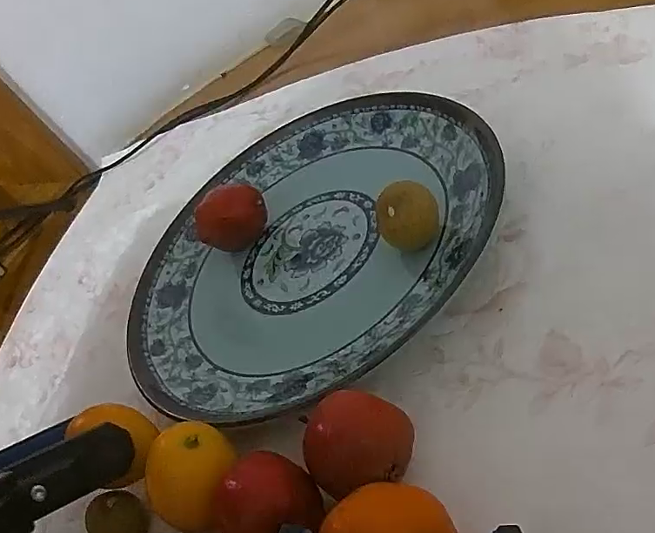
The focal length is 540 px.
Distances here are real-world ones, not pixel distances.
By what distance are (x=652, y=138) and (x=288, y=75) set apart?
301 mm

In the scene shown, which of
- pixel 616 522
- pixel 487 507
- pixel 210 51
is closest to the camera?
pixel 616 522

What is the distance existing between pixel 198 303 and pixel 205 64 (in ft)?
1.166

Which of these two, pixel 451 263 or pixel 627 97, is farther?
pixel 627 97

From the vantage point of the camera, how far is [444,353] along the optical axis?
166mm

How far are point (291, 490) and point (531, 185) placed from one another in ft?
0.462

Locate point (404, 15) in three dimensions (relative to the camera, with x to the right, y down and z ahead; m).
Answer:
(0.053, -0.205, 0.396)

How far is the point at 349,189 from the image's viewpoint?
0.242 metres

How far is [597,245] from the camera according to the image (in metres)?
0.163

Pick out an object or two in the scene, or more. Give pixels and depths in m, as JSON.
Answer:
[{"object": "red apple", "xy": [230, 217], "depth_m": 0.237}, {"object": "blue patterned plate", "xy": [473, 150], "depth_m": 0.204}, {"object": "small yellow-green fruit", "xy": [408, 215], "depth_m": 0.182}]

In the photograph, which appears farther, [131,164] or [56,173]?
[56,173]

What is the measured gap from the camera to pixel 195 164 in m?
0.373

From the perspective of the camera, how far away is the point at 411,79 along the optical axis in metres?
0.305

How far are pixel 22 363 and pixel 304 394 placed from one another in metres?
0.273

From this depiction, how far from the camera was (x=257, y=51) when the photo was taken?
51.2 centimetres

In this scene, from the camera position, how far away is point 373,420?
0.133 m

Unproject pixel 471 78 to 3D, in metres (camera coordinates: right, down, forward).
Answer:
(0.073, -0.105, 0.272)

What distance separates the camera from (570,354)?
0.143 m
